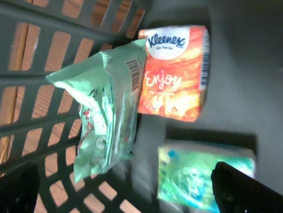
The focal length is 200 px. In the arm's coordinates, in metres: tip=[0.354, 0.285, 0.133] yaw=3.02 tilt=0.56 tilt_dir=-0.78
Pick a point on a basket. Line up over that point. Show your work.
Basket: at (274, 85)
Spot straight below the gripper: (173, 126)
Gap right in the image ~ 0.078 m
Gap up in the image ~ 0.042 m
Image right, in the arm's axes = (cos(yaw), sin(yaw)) = (cos(3.02), sin(3.02)) = (-0.993, 0.121)
Image up, in the arm's axes = (-sin(yaw), cos(yaw)) = (-0.121, -0.993)
Move = gap right * image right + gap up * image up = 0.078 * (-0.993, 0.121) + 0.042 * (-0.121, -0.993) = (-0.083, -0.032) m
Goal = tip + move = (0.354, 0.285) + (-0.083, -0.032) = (0.271, 0.253) m
Length of the move = sqrt((-0.083)**2 + (-0.032)**2) = 0.089 m
Already lined up (within 0.02 m)? 0.089 >= 0.02, so no
